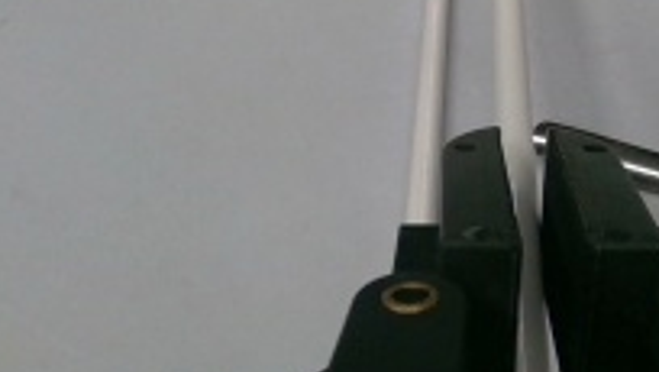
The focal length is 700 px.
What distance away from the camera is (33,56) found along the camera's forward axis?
0.204 m

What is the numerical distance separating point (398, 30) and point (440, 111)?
2.7 centimetres

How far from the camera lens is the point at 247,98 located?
0.178 metres

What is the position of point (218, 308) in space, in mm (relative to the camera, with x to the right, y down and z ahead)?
(-23, 26, 157)

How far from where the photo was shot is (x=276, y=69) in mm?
180

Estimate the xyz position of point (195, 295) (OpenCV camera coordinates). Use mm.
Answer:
(-28, 23, 160)

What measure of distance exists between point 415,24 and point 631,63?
0.178 ft

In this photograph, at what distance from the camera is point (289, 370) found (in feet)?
0.478

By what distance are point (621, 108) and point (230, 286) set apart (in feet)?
0.309

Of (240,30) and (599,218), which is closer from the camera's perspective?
(599,218)

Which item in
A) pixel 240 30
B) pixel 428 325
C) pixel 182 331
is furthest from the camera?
pixel 240 30

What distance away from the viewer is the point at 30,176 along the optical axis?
186 mm

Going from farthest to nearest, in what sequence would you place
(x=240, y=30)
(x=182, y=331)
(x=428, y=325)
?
(x=240, y=30) → (x=182, y=331) → (x=428, y=325)

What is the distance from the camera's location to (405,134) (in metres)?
0.162

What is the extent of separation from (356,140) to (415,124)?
14mm

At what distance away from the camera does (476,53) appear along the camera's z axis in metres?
0.166

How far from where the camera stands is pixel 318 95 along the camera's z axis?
17.3cm

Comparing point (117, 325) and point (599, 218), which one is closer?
point (599, 218)

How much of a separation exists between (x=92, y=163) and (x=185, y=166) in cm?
2.5

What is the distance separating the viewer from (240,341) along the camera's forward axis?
152mm

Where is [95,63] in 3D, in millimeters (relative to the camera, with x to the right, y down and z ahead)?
(-61, -33, 197)

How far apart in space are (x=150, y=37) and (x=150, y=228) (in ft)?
0.184
